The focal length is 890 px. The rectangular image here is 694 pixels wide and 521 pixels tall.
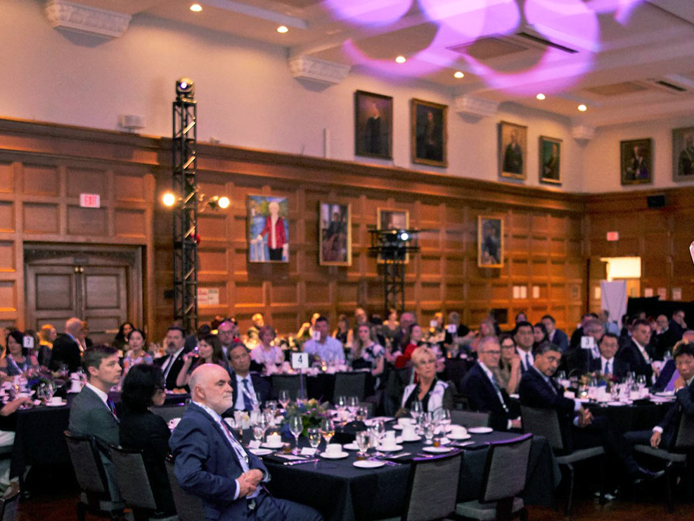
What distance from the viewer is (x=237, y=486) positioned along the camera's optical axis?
4.40m

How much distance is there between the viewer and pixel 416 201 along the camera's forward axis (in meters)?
16.5

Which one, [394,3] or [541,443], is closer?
[541,443]

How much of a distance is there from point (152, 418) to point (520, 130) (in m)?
14.4

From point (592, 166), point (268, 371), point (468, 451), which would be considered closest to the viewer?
point (468, 451)

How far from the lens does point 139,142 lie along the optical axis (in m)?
12.8

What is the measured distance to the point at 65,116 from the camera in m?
12.2

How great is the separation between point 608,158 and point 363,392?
1196 cm

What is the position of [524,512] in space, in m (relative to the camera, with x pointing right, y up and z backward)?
(1.14, -1.62, -5.62)

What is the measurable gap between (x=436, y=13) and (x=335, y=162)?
11.9 ft

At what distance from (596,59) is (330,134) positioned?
463cm

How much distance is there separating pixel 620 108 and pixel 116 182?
35.9ft

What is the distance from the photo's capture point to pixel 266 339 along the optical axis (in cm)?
1158

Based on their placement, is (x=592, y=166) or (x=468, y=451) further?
(x=592, y=166)

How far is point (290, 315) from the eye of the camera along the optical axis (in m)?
14.7

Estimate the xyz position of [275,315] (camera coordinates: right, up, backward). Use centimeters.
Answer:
(-111, -87, -1447)

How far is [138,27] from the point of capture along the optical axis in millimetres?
12879

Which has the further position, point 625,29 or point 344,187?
point 344,187

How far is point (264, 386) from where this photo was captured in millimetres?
8410

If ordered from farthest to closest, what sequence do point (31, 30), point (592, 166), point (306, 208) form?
point (592, 166)
point (306, 208)
point (31, 30)

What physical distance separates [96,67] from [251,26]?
231cm

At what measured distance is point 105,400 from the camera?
19.8 ft

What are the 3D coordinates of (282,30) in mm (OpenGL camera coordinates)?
(-943, 3417, -13454)
